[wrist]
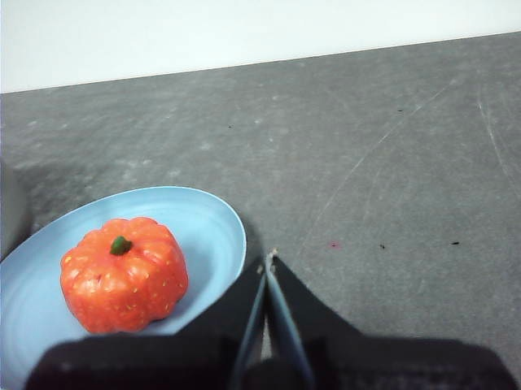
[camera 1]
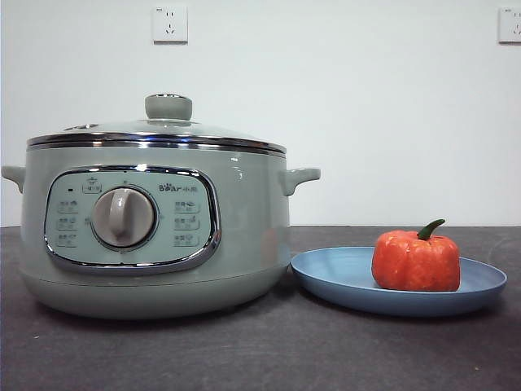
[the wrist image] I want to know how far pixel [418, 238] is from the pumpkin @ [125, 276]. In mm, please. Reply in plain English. distance from pixel [418, 238] to the pumpkin @ [125, 276] is roughly 213 millimetres
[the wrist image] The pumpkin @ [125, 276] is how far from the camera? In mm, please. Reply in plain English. The pumpkin @ [125, 276] has a depth from the camera of 223 millimetres.
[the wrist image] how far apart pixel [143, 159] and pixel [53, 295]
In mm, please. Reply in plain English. As the crow flies, pixel [143, 159] to pixel [53, 295] is 214 millimetres.
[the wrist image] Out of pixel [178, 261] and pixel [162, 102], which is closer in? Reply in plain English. Depth-wise, of pixel [178, 261] and pixel [162, 102], the nearer is pixel [178, 261].
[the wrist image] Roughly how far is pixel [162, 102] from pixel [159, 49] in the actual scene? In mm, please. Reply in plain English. Measured point to point, pixel [162, 102] and pixel [159, 49] are 184 millimetres apart.
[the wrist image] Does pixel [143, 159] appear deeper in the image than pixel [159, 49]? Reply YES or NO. NO.
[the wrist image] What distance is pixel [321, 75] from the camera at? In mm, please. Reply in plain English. The depth at pixel [321, 75] is 625 millimetres.
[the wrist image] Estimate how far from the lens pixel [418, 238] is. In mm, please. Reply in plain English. The depth at pixel [418, 238] is 286 millimetres.
